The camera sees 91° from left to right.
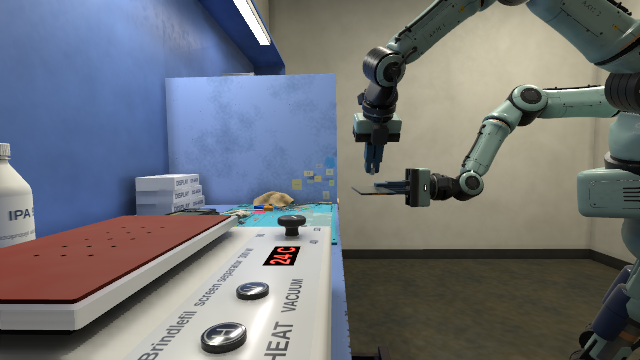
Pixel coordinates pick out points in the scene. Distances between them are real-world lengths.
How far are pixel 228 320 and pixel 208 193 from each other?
0.97 m

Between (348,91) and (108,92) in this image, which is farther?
(348,91)

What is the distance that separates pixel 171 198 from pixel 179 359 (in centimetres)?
79.2

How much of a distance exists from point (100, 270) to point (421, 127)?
9.644ft

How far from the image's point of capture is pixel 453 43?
9.216 feet

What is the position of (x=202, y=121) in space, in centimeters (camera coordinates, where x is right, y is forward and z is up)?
(-38.6, 104.2, 19.2)

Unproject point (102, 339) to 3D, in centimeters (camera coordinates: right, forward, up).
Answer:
(-9.1, 13.2, -6.6)

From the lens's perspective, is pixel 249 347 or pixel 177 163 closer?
pixel 249 347

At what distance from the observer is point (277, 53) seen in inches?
76.89

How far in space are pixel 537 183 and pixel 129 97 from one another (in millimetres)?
3190

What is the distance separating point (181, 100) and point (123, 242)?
931 mm

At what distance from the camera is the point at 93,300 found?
5.21 inches

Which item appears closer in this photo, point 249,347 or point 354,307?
point 249,347

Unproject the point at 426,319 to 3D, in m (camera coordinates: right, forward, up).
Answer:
(0.613, 1.824, -0.804)

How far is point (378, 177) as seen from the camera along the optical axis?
2.91m

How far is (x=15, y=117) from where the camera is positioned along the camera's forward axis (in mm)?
548

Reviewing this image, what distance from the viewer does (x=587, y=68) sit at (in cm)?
277.4

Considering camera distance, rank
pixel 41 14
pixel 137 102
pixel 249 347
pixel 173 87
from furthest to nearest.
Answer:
pixel 173 87, pixel 137 102, pixel 41 14, pixel 249 347

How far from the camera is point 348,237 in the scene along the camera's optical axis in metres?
2.96

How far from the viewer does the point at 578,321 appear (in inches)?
70.02

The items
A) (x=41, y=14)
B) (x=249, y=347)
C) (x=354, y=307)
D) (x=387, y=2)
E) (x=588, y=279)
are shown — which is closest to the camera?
(x=249, y=347)

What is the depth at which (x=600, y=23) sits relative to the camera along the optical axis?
0.56m

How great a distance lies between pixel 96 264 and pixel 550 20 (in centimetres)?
77.0
